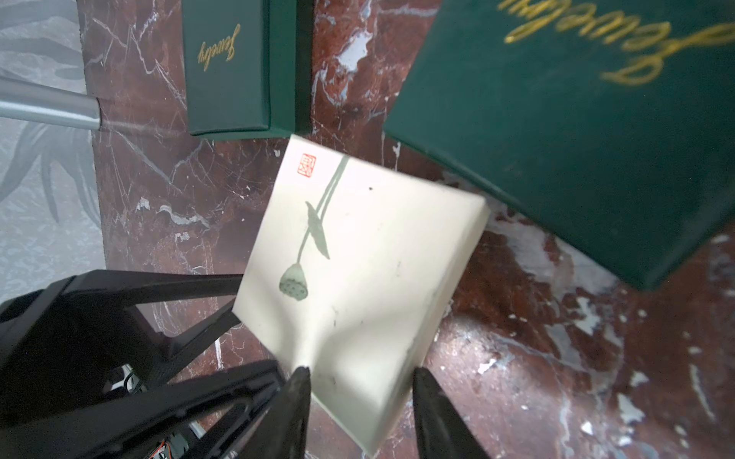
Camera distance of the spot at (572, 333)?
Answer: 0.098m.
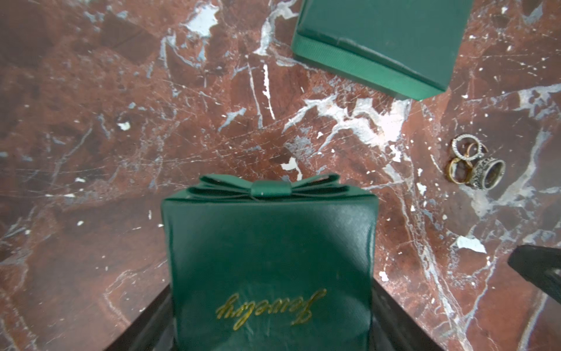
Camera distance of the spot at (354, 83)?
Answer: 0.134m.
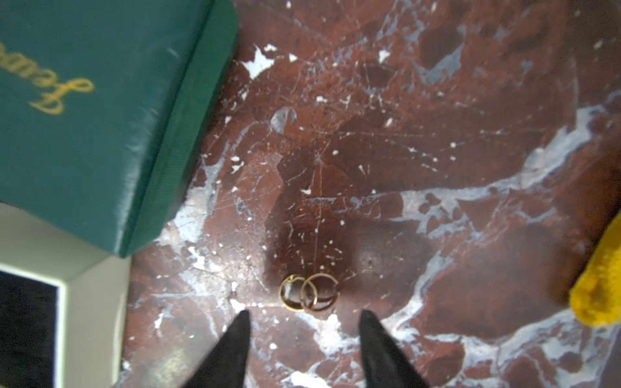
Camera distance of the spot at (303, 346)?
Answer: 0.121m.
